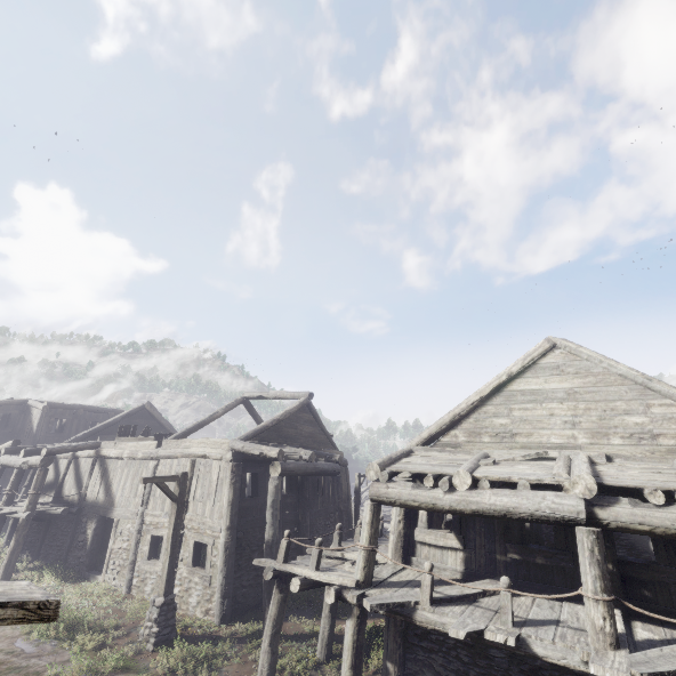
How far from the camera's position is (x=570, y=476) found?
7063 mm

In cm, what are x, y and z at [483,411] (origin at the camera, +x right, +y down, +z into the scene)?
(423, 219, 1043)

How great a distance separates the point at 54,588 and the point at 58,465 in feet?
24.7

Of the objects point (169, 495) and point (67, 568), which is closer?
point (169, 495)

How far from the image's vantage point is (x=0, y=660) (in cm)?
955

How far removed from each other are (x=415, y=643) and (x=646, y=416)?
792 centimetres

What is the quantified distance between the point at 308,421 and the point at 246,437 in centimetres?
463

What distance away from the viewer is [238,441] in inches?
568

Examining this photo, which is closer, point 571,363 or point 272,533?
point 571,363

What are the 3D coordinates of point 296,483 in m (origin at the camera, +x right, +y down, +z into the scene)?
(-1.96, 7.04, 17.37)

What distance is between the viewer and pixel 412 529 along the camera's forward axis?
10.1 metres

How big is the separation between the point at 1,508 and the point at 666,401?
82.9 ft

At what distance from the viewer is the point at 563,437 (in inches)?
359

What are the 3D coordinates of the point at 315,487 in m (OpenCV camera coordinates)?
(-1.12, 7.76, 18.68)

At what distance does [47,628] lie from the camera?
1063 centimetres

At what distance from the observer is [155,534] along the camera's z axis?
579 inches

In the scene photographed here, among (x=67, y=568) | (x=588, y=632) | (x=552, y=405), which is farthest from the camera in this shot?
(x=67, y=568)

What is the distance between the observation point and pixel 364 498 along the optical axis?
44.1 meters

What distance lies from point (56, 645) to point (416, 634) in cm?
1001

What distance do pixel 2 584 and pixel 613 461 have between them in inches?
413

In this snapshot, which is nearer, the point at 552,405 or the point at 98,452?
the point at 552,405

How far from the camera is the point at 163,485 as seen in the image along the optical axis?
11.6m

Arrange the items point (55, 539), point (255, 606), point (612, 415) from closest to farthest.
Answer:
point (612, 415), point (255, 606), point (55, 539)
